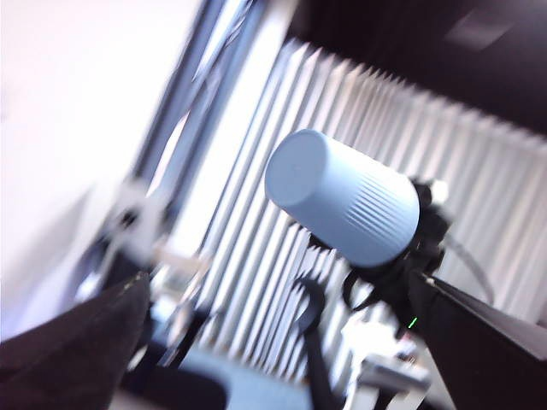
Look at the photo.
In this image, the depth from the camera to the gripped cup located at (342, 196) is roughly 42 cm.
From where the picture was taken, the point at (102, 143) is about 120 cm away.
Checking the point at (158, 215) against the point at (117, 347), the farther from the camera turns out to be the point at (158, 215).
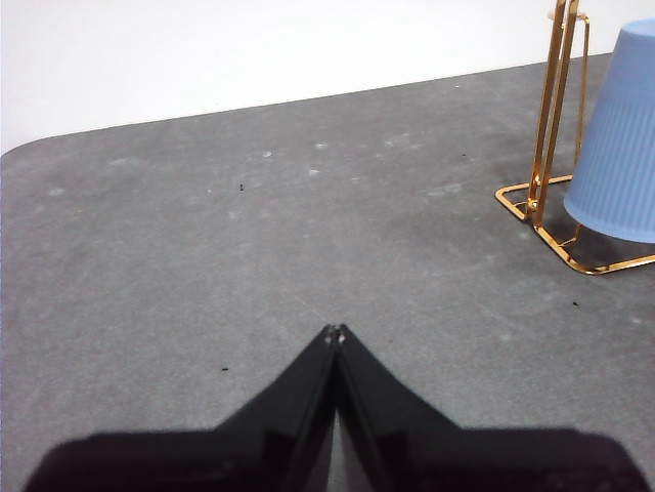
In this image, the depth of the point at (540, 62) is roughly 72 cm.
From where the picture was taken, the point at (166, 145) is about 60 cm away.
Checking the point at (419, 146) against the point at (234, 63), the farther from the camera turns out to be the point at (234, 63).
